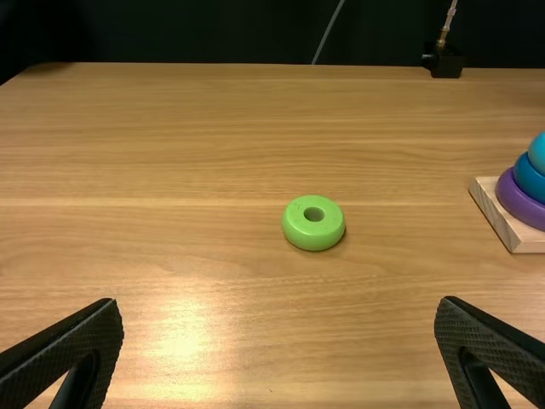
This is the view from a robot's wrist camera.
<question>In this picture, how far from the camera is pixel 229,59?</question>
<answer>0.577 m.</answer>
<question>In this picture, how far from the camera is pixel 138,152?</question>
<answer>0.371 m.</answer>
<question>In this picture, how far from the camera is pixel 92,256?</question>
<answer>0.264 m.</answer>
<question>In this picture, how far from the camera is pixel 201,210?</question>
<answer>0.304 m.</answer>
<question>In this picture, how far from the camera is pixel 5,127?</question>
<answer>0.407 m.</answer>
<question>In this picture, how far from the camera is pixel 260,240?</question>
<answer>0.279 m.</answer>
